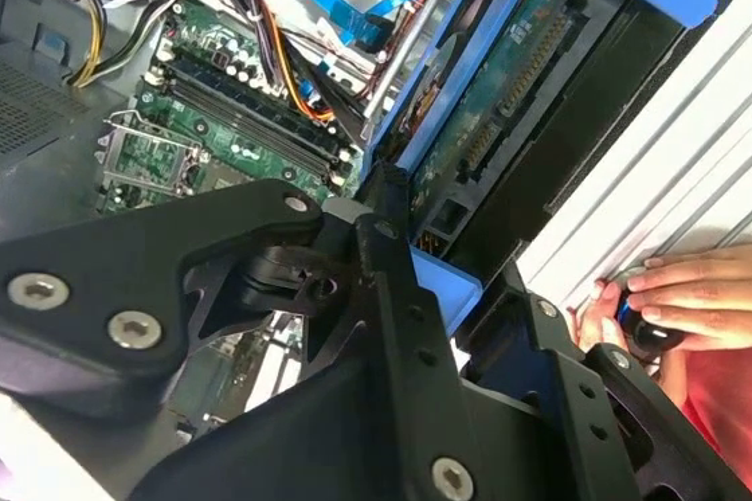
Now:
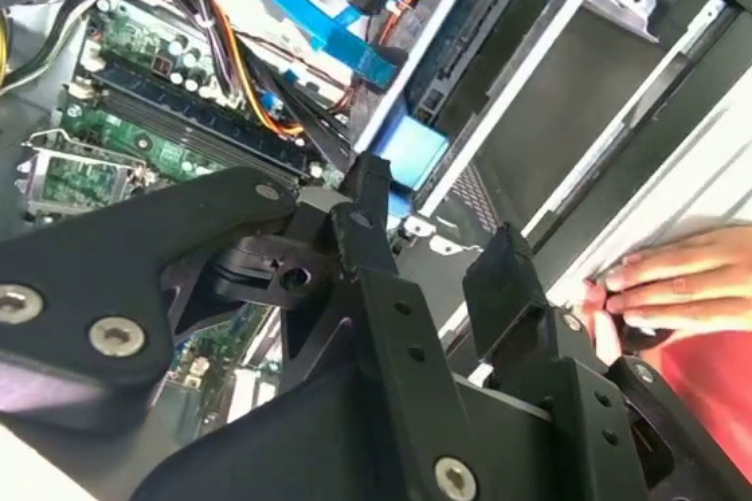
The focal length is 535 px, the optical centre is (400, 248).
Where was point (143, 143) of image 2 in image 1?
[200, 127]
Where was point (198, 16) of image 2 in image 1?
[249, 13]
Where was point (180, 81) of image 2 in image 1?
[234, 73]
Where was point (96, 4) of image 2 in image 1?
[171, 7]
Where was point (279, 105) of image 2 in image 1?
[314, 93]
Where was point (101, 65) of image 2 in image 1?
[171, 56]
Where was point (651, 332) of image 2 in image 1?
[663, 333]
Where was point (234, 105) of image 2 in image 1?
[277, 94]
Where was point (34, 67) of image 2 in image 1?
[119, 59]
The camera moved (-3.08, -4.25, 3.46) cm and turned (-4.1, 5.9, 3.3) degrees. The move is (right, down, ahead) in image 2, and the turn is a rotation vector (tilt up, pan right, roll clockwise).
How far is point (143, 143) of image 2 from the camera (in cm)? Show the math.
In image 1: (200, 127)
Lens distortion: small
Without the rotation = (200, 127) rotated by (4.1, -5.9, -3.3) degrees = (122, 94)
Parallax in y = 94 − 143 = -49 px
Pixels from centre = 94 − 248 = -154 px
Depth = (focal length × move down − pixels from centre × move ahead) ÷ parallax = (535 × (-4.25) − (-154) × 3.46) ÷ (-49) = (-2273.75 − (-532.84)) ÷ (-49) = -1740.91 ÷ (-49) = 35.5 cm
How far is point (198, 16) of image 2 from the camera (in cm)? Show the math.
In image 1: (249, 13)
Lens distortion: small
Without the rotation = (249, 13) rotated by (4.1, -5.9, -3.3) degrees = (165, -33)
Parallax in y = -33 − 16 = -49 px
Pixels from centre = -33 − 248 = -281 px
Depth = (focal length × move down − pixels from centre × move ahead) ÷ parallax = (535 × (-4.25) − (-281) × 3.46) ÷ (-49) = (-2273.75 − (-972.26)) ÷ (-49) = -1301.49 ÷ (-49) = 26.6 cm
